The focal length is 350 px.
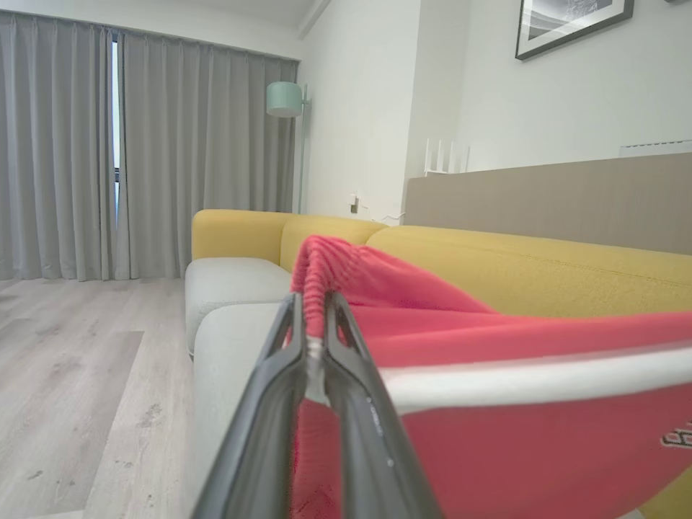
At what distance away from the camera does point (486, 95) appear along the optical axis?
5.302ft

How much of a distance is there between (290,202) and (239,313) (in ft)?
7.868

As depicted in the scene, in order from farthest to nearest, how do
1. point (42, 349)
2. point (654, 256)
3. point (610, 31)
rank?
point (42, 349) → point (610, 31) → point (654, 256)

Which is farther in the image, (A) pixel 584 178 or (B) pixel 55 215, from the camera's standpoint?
(B) pixel 55 215

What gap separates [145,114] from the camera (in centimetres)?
278.5

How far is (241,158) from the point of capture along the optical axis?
3148mm

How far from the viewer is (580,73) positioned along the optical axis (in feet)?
4.096

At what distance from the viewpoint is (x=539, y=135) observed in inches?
54.45

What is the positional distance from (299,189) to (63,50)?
2.105 m

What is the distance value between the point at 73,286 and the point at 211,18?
2.417m

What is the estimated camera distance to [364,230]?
1.496 m

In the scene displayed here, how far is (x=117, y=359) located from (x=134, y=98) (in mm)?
2304

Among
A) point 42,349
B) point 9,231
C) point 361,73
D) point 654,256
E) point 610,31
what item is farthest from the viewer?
point 9,231

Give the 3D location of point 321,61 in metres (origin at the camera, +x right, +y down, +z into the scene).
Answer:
(-0.192, -1.509, 2.729)

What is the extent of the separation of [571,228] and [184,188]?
2875 millimetres

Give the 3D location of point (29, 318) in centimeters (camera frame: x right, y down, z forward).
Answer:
(-175.6, 32.7, 174.9)

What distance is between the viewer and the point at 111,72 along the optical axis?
2.648 metres

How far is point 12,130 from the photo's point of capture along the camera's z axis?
2386mm

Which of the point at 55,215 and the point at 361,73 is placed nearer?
the point at 361,73

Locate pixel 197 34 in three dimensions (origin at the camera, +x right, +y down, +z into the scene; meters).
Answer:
(-1.203, -1.841, 2.806)

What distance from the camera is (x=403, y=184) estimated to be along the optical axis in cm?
169.4

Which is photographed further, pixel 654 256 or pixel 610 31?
pixel 610 31

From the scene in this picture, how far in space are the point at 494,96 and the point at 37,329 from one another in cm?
245.3
